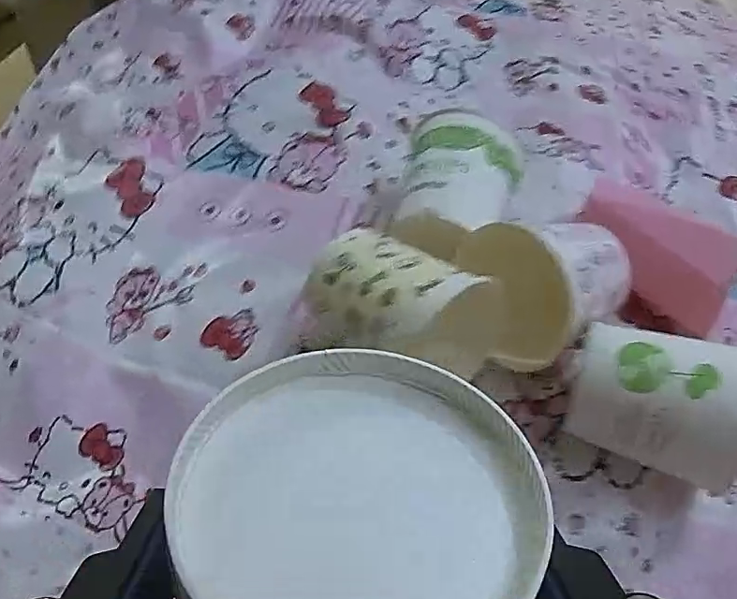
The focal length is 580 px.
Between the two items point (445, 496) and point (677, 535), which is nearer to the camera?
point (445, 496)

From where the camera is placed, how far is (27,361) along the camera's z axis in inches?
10.57

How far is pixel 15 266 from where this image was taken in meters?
0.300

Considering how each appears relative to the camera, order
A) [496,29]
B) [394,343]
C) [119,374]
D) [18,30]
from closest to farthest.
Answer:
1. [394,343]
2. [119,374]
3. [496,29]
4. [18,30]

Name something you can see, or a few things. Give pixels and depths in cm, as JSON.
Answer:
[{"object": "cup", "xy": [359, 542], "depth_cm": 7.6}]

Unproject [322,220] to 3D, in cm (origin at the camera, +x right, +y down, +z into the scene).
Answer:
(-2.8, -4.8, 34.8)

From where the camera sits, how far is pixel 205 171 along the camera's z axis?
37.7 centimetres

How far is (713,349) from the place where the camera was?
218 mm

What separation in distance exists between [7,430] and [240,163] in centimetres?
23.0

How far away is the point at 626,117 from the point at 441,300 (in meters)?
0.322

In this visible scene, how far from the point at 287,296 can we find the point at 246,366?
0.049 meters

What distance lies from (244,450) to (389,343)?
14.5cm

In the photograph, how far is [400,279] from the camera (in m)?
0.237

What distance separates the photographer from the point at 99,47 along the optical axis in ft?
1.507

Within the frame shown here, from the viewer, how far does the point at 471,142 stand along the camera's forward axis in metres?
0.305

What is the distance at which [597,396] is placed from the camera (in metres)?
0.226

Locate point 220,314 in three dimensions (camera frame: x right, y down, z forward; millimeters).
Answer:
(-79, 8, 301)
